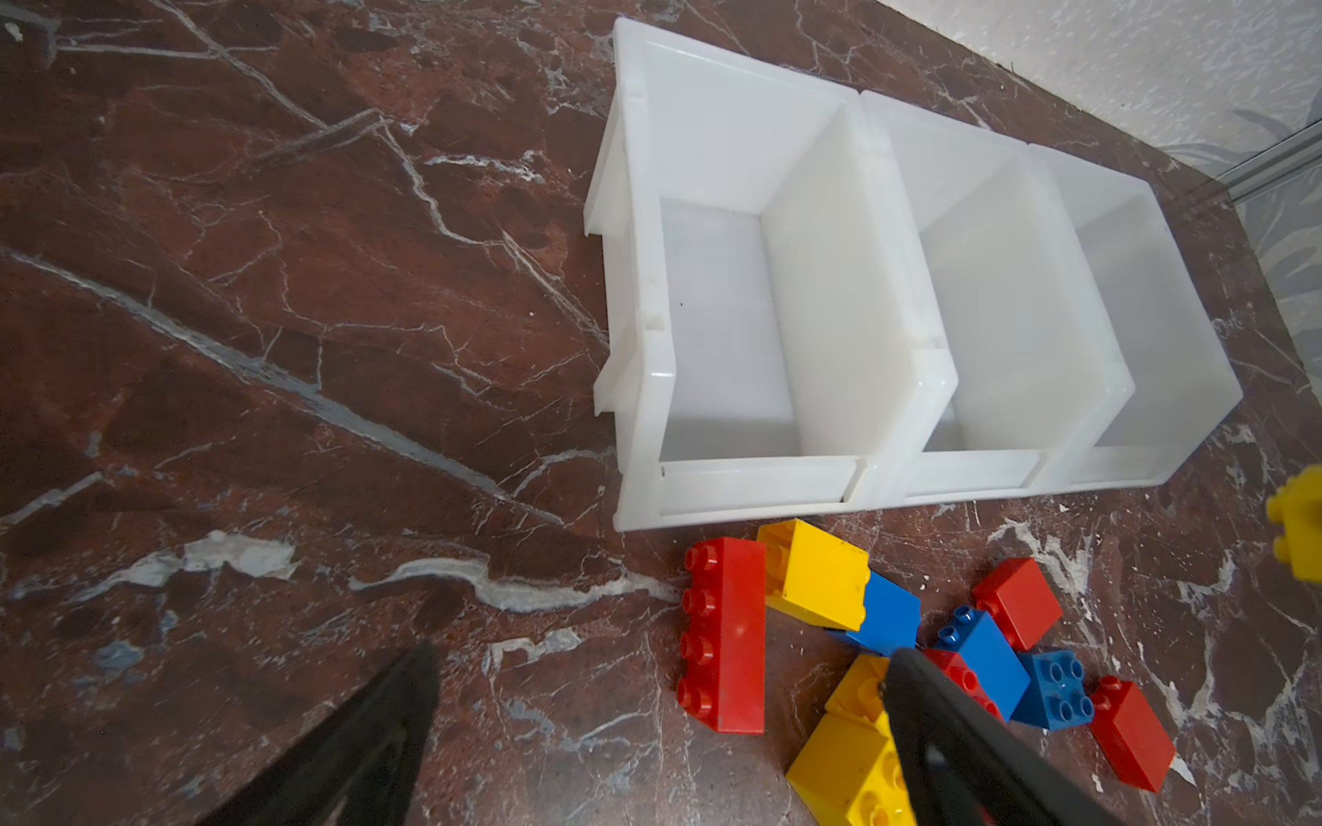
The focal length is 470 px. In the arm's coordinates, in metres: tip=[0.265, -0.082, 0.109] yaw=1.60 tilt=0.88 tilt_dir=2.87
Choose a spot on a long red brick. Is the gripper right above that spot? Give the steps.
Long red brick: pixel (721, 637)
Where the gripper would land: (567, 639)
Gap right in the picture: about 0.052 m
Gap up in the picture: about 0.000 m
Picture right, in the arm's axes = (cos(yaw), sin(yaw)) = (cos(1.60), sin(1.60)) = (-0.029, 1.000)
Picture up, in the arm's axes = (-sin(yaw), cos(yaw)) = (-1.000, -0.029)
Move = gap right * picture right + gap up * picture up = 0.052 * (-0.029, 1.000) + 0.000 * (-1.000, -0.029) = (-0.002, 0.052) m
Target = tip + move = (0.265, -0.082) + (-0.002, 0.052) = (0.263, -0.030) m
Length of the move = sqrt((-0.002)^2 + 0.052^2) = 0.052 m
Lined up (within 0.02 m)? 0.052 >= 0.02, so no
